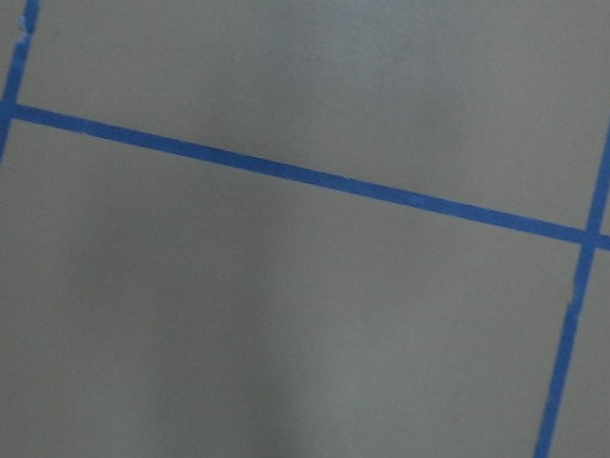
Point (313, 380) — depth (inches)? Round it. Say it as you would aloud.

Fourteen inches

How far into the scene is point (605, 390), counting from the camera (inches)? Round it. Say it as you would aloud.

Fifteen inches

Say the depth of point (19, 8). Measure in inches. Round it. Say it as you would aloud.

Fourteen inches

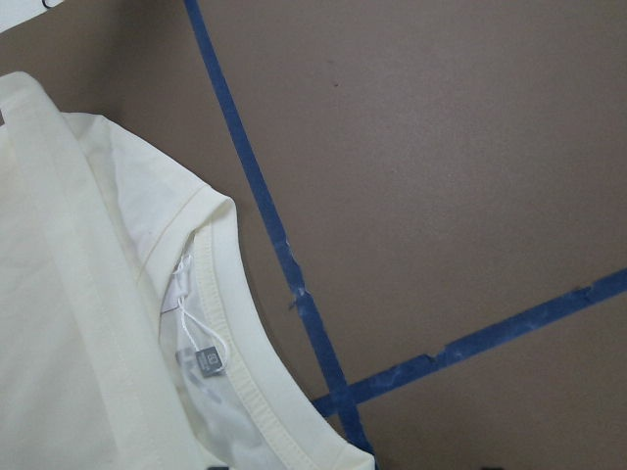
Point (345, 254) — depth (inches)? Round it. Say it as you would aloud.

Ten inches

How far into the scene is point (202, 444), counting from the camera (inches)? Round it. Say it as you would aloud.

Nine inches

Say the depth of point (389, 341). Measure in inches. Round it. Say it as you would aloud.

Nine inches

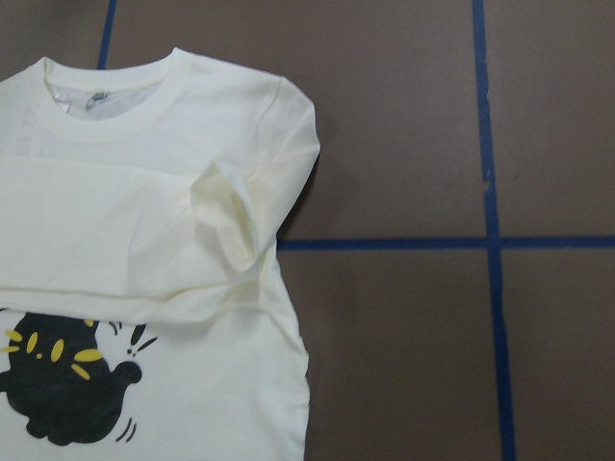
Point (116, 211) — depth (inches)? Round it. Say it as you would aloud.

Seventeen inches

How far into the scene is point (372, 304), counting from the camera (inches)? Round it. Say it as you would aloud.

Fourteen inches

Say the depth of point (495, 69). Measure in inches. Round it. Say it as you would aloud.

Sixteen inches

